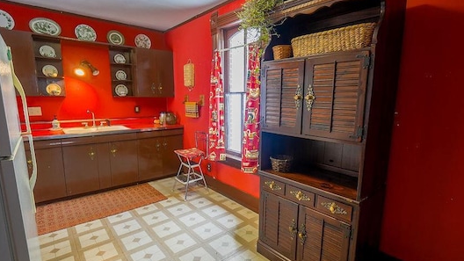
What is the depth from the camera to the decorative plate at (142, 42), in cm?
425.8
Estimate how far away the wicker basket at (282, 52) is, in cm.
192.4
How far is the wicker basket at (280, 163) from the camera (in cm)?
206.6
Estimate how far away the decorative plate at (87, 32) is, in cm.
367.8
